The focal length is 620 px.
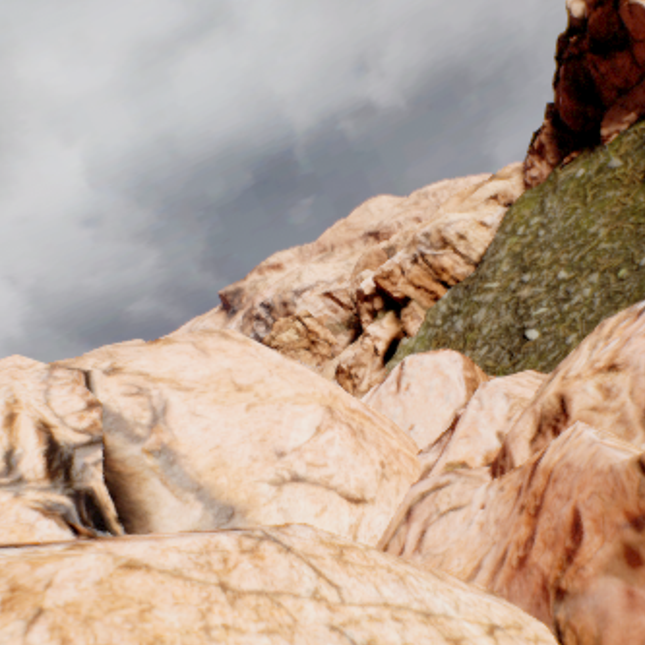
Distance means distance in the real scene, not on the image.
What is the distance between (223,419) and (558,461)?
8406 millimetres

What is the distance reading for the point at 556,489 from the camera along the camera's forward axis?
30.2 ft

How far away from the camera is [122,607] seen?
18.9 ft

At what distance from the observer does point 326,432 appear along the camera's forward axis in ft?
52.6

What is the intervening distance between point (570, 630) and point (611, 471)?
207 cm

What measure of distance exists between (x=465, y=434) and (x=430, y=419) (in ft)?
11.1

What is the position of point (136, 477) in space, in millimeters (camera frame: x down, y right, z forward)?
(3246, -3840, 13040)

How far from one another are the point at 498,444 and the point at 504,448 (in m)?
2.47

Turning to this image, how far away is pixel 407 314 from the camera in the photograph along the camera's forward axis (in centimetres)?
5633

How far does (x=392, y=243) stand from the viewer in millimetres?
65074

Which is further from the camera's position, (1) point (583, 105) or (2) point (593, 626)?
(1) point (583, 105)

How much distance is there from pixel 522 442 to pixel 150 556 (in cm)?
781

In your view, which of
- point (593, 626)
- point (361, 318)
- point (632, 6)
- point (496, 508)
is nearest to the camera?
point (593, 626)

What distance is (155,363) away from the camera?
55.4 feet

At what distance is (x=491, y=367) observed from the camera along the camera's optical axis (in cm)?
4263

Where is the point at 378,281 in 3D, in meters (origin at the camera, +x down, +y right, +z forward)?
(-3.79, 5.48, 58.55)

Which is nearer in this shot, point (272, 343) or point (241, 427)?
point (241, 427)

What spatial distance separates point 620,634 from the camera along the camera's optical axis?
6.91m

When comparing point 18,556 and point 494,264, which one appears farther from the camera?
point 494,264

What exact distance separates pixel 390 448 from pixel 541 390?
4.99 metres

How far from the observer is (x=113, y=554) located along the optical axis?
21.5ft

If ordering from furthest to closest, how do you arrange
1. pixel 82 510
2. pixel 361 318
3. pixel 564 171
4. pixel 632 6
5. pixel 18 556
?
pixel 361 318, pixel 564 171, pixel 632 6, pixel 82 510, pixel 18 556

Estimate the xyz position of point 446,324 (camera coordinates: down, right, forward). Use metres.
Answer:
(0.21, 10.53, 51.56)
